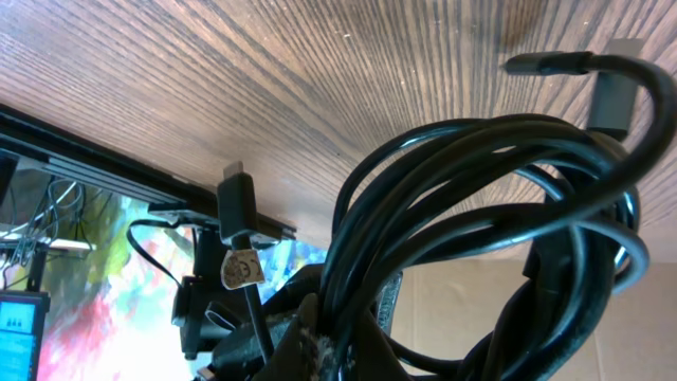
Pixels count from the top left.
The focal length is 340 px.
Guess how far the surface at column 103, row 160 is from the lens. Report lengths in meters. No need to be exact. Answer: 0.29
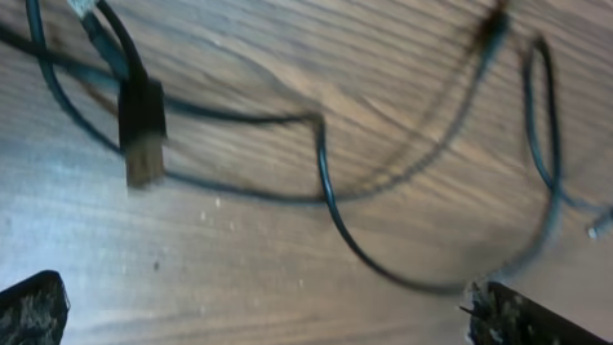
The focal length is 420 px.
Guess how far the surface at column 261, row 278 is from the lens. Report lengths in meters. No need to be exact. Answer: 0.27
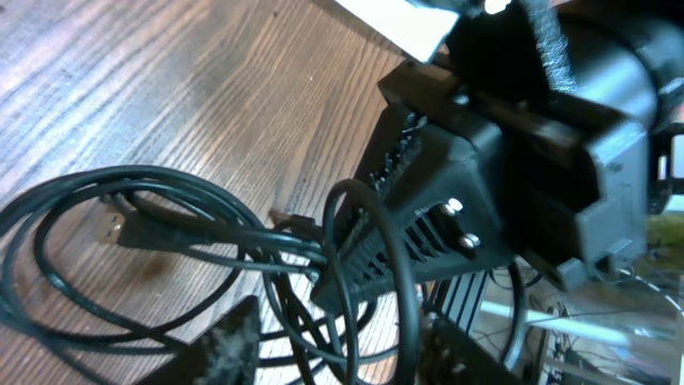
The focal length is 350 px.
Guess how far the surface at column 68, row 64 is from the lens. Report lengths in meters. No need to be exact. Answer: 0.20
